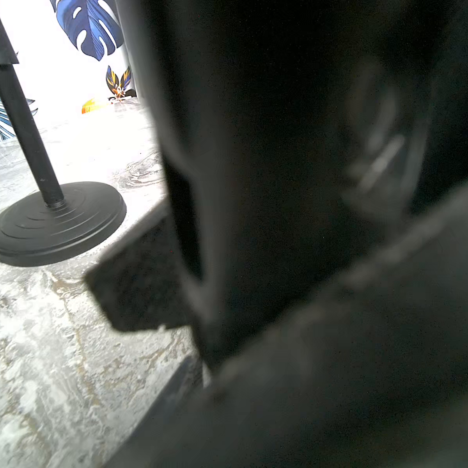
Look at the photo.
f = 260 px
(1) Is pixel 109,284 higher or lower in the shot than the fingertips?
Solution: higher
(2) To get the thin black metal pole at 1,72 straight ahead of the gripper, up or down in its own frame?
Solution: up
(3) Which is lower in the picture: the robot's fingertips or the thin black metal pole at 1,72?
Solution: the robot's fingertips
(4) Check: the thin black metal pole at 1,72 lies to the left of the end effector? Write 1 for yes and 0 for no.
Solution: 1
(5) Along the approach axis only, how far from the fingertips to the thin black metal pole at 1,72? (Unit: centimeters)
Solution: 16
